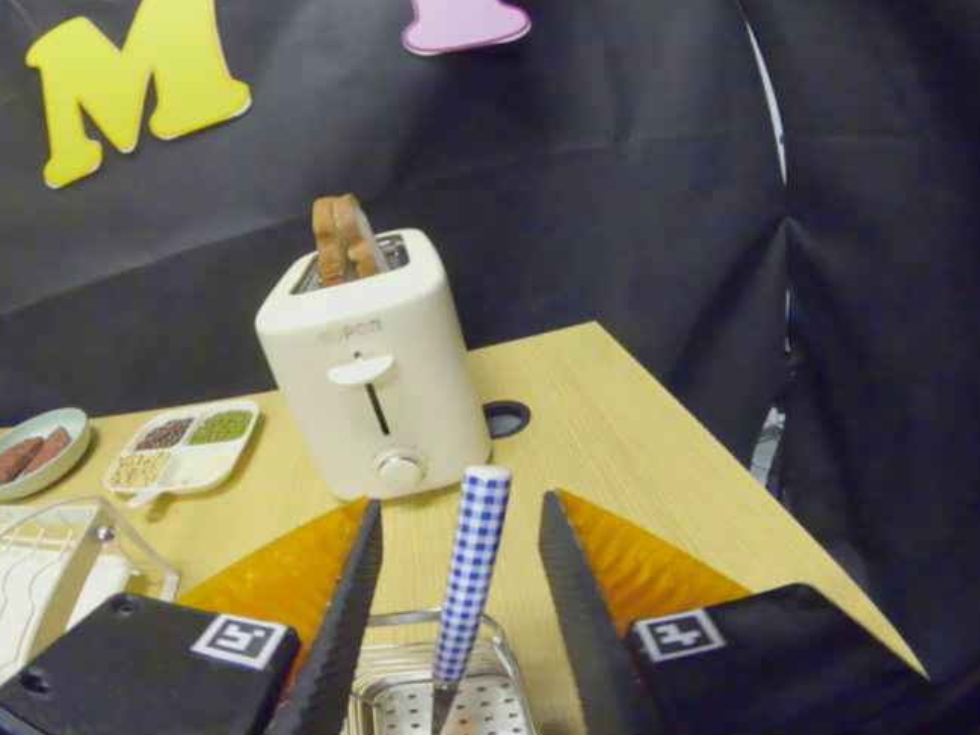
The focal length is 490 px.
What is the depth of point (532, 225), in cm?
59.0
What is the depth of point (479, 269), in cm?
59.9
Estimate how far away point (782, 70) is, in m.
0.463
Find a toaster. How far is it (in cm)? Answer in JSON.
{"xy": [363, 341], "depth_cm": 25.3}
